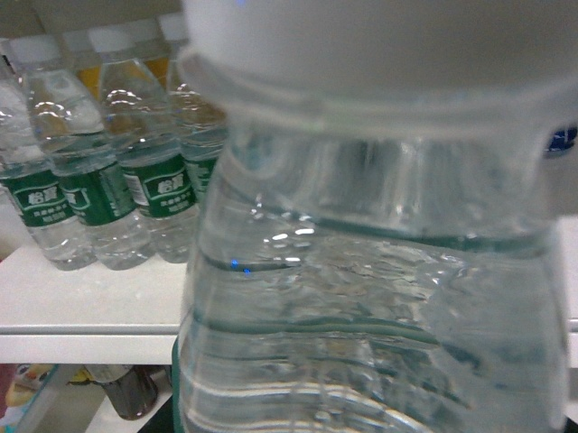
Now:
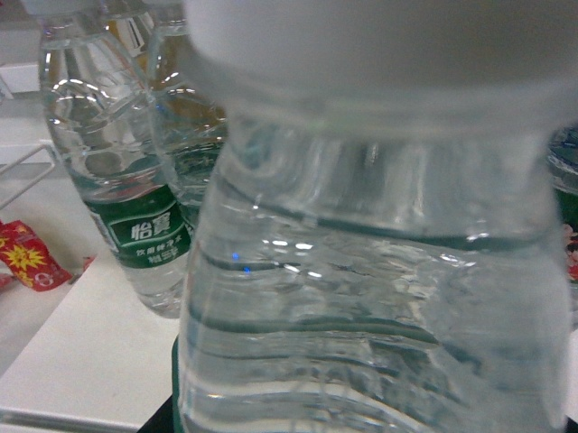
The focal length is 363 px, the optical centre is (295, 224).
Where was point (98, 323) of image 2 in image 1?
[17, 278]
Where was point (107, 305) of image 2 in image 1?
[26, 268]
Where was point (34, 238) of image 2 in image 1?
out of view
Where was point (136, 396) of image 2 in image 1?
[32, 311]
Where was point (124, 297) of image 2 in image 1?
[40, 262]
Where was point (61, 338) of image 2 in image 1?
out of view
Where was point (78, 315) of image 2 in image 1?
[3, 275]
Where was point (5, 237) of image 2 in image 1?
out of view
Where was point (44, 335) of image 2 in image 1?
out of view
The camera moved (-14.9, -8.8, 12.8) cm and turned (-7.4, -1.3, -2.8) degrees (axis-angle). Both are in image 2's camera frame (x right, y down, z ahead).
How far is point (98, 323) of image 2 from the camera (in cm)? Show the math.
In image 1: (17, 278)
Lens distortion: small
With the camera's turn undone = (17, 278) rotated by (7.4, 1.3, 2.8) degrees = (31, 217)
Parallax in y = 217 - 323 = -106 px
Pixels from centre = 217 - 224 = -7 px
Depth = (focal length * move down - pixels from centre * move ahead) / parallax = (363 * (-8.8) - (-7) * 12.8) / (-106) = (-3194.4 - (-89.6)) / (-106) = -3104.8 / (-106) = 29.3 cm
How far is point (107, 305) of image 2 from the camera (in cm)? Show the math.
In image 1: (26, 268)
Lens distortion: small
With the camera's turn undone = (26, 268) rotated by (7.4, 1.3, 2.8) degrees = (39, 208)
Parallax in y = 208 - 305 = -97 px
Pixels from centre = 208 - 224 = -16 px
Depth = (focal length * move down - pixels from centre * move ahead) / parallax = (363 * (-8.8) - (-16) * 12.8) / (-97) = (-3194.4 - (-204.8)) / (-97) = -2989.6 / (-97) = 30.8 cm
